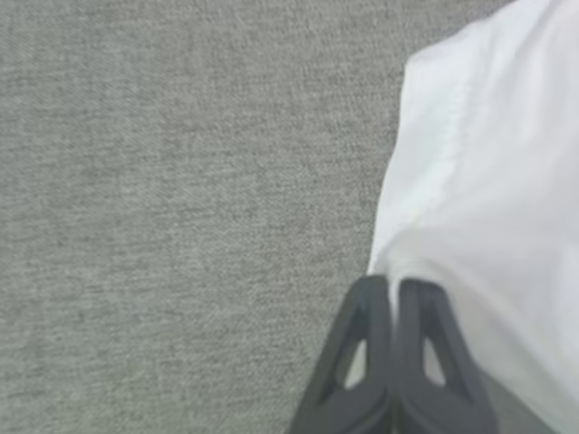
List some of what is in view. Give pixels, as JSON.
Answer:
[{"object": "sleeve", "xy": [552, 269]}]

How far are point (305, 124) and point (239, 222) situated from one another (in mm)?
30

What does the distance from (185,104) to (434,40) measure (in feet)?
0.215

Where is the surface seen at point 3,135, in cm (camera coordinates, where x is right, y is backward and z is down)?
(-6.5, -17.7, -1.9)

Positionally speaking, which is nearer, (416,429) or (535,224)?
(416,429)

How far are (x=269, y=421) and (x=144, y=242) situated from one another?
0.049 metres

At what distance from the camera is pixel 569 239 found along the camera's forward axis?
0.465 ft

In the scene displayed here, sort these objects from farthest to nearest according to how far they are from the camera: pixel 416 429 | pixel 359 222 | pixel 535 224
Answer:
pixel 359 222 > pixel 535 224 > pixel 416 429

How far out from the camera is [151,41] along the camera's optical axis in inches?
7.28

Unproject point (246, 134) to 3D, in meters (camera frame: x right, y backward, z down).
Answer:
(-0.010, -0.173, -0.020)

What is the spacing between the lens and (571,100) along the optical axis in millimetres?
156

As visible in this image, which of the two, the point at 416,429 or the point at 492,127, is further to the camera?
the point at 492,127

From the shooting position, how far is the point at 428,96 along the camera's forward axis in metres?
0.166

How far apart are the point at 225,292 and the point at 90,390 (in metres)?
0.034

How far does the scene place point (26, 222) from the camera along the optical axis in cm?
16.8

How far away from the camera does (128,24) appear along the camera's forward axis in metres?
0.187

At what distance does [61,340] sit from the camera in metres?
0.158

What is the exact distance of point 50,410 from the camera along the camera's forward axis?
0.154 metres
